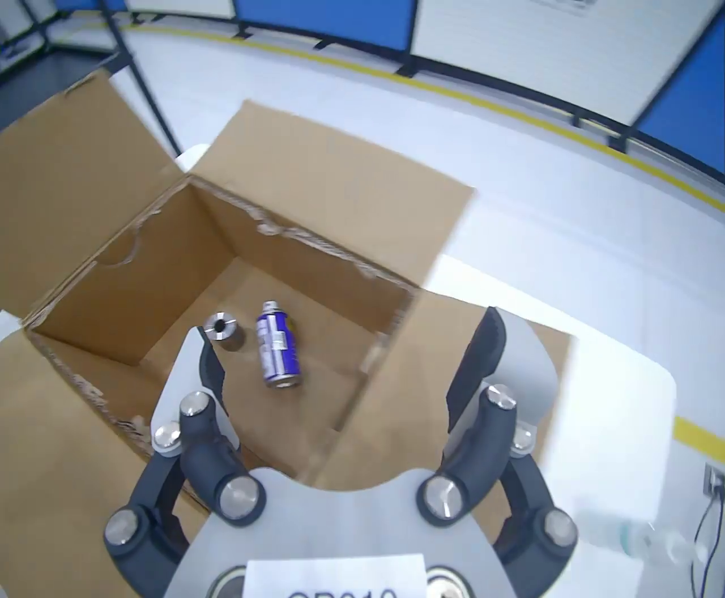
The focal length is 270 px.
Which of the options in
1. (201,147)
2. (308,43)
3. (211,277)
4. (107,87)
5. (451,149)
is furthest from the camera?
(308,43)

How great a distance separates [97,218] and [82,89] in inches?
4.71

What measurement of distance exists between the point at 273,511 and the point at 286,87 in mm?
2320

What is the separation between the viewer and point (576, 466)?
32.8 cm

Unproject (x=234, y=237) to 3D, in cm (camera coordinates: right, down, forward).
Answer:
(-17.4, -8.1, 39.3)

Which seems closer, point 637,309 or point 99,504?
point 99,504

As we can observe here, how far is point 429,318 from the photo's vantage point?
234 mm

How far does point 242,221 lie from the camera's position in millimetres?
337

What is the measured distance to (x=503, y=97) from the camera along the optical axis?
5.916ft

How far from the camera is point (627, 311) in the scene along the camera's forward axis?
1.128m

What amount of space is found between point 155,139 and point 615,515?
2.247 ft

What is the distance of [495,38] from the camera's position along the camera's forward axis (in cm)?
157.6

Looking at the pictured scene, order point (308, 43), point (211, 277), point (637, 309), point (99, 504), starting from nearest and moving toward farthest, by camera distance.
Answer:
point (99, 504) < point (211, 277) < point (637, 309) < point (308, 43)

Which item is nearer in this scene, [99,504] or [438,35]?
[99,504]

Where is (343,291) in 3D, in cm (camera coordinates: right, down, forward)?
(-1.6, -0.3, 33.8)

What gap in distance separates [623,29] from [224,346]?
7.783 ft

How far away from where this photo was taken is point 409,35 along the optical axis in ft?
5.785

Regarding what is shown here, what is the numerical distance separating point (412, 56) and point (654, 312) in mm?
2140

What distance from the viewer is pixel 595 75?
1.469 meters

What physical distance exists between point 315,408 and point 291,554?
316 millimetres

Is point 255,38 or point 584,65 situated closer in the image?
point 584,65

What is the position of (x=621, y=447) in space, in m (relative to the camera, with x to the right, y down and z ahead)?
(0.350, 0.200, 0.335)

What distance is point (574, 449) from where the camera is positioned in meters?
0.336
